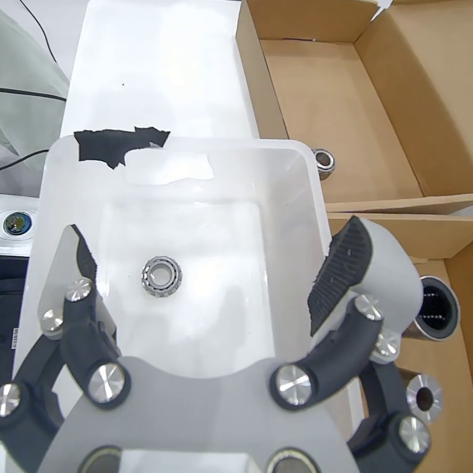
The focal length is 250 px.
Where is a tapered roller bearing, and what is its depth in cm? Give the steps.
Position in the image: (162, 276)
Edges: (152, 295), (170, 258)
Apparent size = √((170 - 152)² + (295 - 258)²) = 41 px
Real size ≈ 3.6 cm
Distance = focal length × real size / apparent size = 250 × 3.6 / 41 = 22.0 cm
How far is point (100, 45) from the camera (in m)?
0.337
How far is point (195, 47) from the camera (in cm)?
35.4
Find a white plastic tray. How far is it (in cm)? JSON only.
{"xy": [179, 143], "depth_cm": 18.4}
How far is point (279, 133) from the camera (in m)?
0.248
